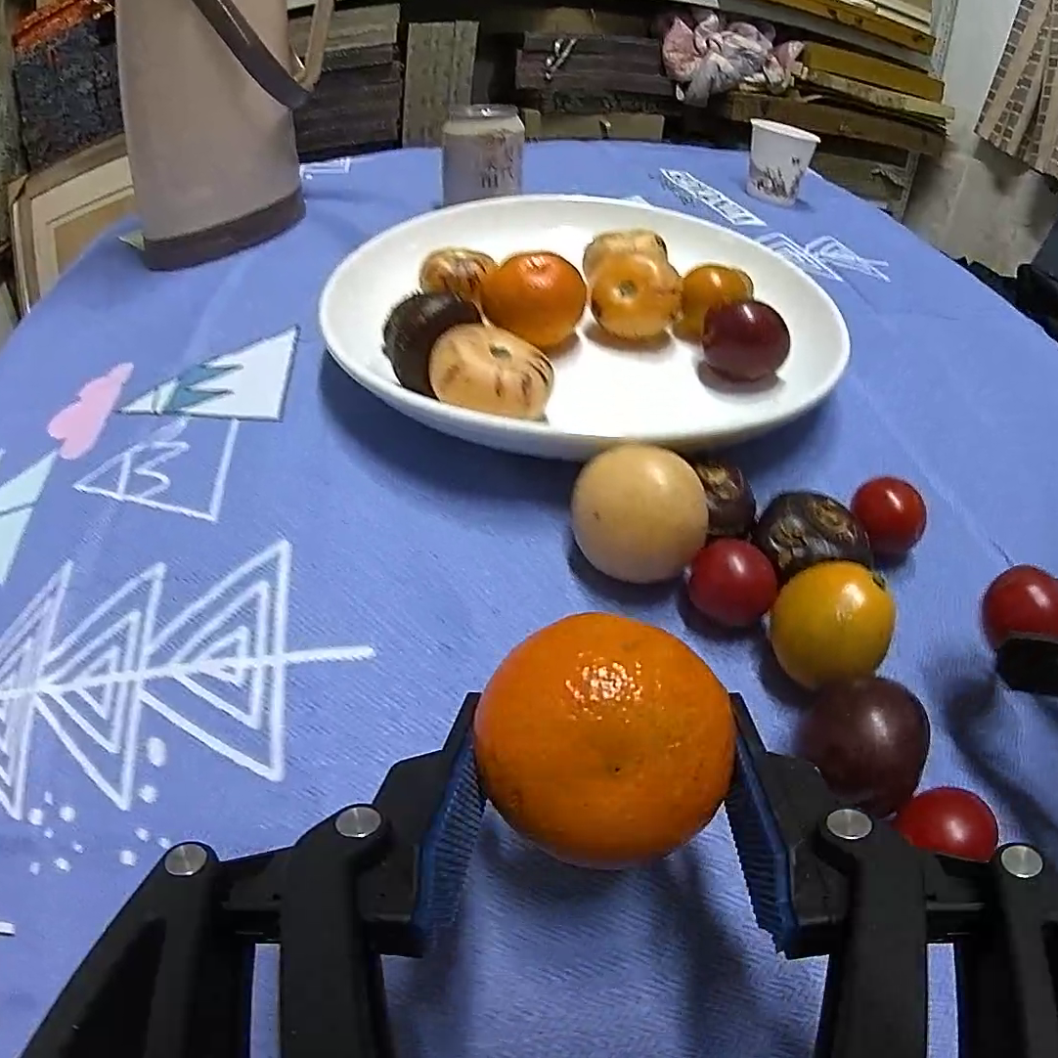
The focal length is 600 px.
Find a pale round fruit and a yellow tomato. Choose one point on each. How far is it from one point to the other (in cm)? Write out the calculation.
Pale round fruit: pixel (638, 512), depth ≈ 17.1 cm
Yellow tomato: pixel (830, 621), depth ≈ 15.6 cm
Offset in the image plane ≈ 6.0 cm
Depth offset = 17.1 − 15.6 = 1.5 cm
Total distance = √(offset in the image plane² + depth offset²) = √(6.0² + 1.5²) = 6.2 cm
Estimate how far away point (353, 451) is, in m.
0.225
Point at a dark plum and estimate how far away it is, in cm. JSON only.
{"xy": [866, 744], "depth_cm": 12.9}
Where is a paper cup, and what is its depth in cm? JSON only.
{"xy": [782, 160], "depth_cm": 49.1}
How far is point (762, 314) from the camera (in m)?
0.241
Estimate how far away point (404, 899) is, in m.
0.064
